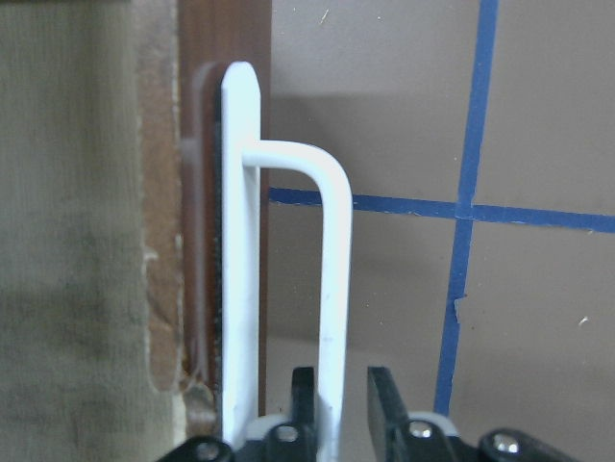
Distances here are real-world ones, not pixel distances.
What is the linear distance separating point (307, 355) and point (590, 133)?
220 millimetres

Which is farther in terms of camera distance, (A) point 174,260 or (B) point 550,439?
(B) point 550,439

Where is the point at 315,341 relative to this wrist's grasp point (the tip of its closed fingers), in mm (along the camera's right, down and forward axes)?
(-9, 16, 141)

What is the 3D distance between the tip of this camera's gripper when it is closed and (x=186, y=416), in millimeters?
54

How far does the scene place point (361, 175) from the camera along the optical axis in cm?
27.8

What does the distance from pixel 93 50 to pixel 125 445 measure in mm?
174

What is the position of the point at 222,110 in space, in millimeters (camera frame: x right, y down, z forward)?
(-28, -36, 136)

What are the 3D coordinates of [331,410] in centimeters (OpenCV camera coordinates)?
(0.6, 6.0, 14.6)

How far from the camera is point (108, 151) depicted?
18.9cm

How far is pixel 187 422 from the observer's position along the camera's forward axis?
0.471ft

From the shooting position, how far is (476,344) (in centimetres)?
27.8

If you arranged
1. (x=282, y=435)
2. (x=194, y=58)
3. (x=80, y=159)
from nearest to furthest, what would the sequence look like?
(x=282, y=435) < (x=194, y=58) < (x=80, y=159)

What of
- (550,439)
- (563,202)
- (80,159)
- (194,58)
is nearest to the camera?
(194,58)

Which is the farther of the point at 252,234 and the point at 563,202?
the point at 563,202

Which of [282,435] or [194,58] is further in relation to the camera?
[194,58]

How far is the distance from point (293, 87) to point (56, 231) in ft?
0.519

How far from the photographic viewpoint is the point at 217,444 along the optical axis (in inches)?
4.14

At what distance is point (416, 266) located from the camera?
0.279m

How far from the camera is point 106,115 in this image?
186mm

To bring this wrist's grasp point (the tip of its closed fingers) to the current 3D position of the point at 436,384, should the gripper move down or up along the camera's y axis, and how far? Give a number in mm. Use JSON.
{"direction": "down", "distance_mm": 41}

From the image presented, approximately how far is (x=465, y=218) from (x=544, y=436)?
147 millimetres

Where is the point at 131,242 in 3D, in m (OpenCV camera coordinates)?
(-0.080, 0.006, 0.194)

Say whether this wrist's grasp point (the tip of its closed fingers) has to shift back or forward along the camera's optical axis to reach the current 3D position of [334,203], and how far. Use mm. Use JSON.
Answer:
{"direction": "back", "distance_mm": 25}

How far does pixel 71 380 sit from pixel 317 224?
0.160 m

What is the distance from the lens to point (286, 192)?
28.9cm

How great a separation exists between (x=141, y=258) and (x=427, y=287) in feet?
0.562

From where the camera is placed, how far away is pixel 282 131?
0.284m
